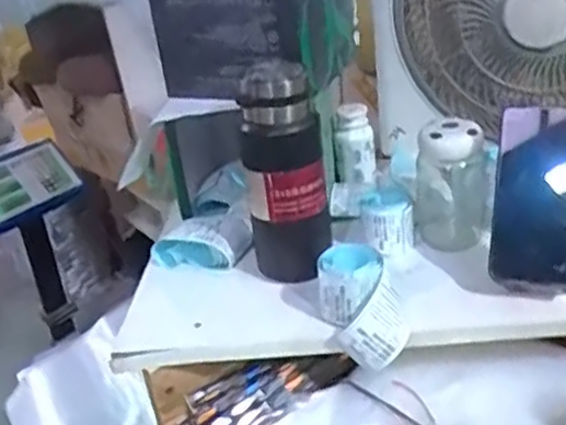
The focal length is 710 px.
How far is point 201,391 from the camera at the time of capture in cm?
69.0

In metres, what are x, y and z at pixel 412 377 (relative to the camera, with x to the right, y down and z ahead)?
(0.120, 0.153, 0.655)

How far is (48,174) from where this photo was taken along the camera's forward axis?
1.522 metres

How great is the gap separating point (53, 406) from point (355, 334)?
75.5 centimetres

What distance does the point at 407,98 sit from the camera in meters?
0.865

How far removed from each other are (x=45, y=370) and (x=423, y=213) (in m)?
0.703

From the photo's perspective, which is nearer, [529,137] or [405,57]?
[529,137]

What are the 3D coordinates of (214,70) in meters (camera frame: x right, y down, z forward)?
(-0.073, -0.151, 0.763)

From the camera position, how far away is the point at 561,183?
0.627m

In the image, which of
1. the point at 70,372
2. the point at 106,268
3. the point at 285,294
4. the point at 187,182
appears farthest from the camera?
the point at 106,268

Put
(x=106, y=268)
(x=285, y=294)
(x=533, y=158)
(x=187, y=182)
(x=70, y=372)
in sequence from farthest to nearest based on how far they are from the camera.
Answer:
(x=106, y=268) → (x=70, y=372) → (x=187, y=182) → (x=285, y=294) → (x=533, y=158)

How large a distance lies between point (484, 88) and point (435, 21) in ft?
0.320

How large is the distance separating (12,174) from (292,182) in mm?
915

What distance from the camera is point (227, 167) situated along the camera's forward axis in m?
0.867

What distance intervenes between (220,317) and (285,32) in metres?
0.305

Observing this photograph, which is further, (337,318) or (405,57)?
(405,57)

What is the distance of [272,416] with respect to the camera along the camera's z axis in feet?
2.191

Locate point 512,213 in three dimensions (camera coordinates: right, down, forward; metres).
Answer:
(0.210, 0.001, 0.643)

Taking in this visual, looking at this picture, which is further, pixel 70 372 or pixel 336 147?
pixel 70 372

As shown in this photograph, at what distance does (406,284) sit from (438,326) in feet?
0.179

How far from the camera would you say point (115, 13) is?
1195 mm

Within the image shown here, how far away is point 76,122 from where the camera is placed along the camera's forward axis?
1.583 metres

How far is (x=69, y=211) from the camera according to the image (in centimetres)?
172.7
